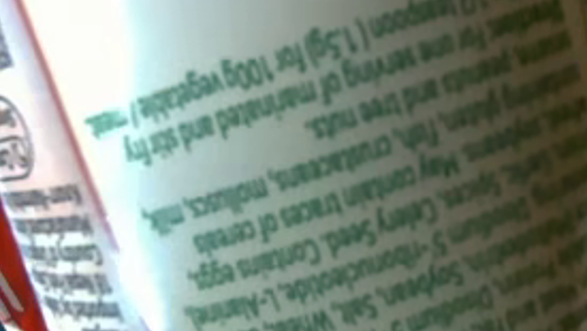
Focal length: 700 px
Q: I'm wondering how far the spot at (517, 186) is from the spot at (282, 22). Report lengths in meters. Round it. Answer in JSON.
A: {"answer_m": 0.02}
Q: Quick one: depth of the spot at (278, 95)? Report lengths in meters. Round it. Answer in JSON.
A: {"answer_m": 0.05}
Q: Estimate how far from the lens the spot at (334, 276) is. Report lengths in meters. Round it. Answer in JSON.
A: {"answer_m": 0.05}
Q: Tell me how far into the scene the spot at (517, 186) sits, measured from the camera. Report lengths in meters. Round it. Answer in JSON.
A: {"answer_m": 0.05}
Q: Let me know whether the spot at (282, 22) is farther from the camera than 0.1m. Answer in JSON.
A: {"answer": false}
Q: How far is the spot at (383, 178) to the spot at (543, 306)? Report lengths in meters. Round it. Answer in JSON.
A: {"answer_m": 0.02}
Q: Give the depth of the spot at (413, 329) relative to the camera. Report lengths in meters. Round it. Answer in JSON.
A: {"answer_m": 0.05}
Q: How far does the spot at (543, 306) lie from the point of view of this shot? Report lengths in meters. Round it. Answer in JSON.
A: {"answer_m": 0.05}
